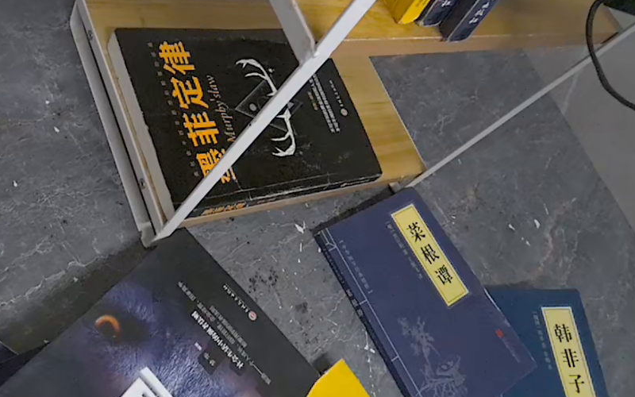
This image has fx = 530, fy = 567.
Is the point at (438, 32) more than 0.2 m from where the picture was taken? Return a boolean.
True
